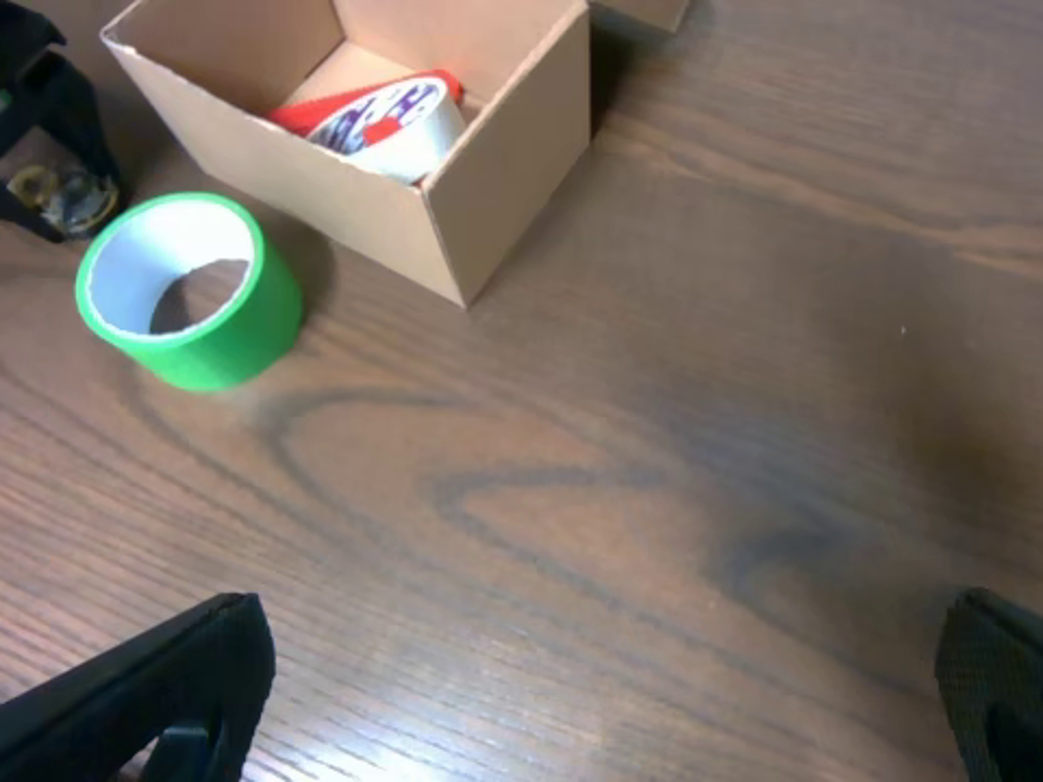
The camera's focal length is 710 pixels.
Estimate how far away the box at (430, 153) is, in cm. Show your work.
Actual size ~ 22.0 cm
Opposite edges: (190, 153), (581, 153)
Size in the image = 581 - 190 = 391 px
Distance from the camera = focal length * actual size / size in the image = 710 * 22.0 / 391 = 39.9 cm
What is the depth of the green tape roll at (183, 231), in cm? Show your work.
Actual size ~ 9.9 cm
Opposite edges: (117, 218), (265, 366)
Size in the image = sqrt((265 - 117)**2 + (366 - 218)**2) = 209 px
Distance from the camera = focal length * actual size / size in the image = 710 * 9.9 / 209 = 33.6 cm
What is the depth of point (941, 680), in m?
0.095
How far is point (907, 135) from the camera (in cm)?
42.8
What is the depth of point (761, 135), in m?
0.429
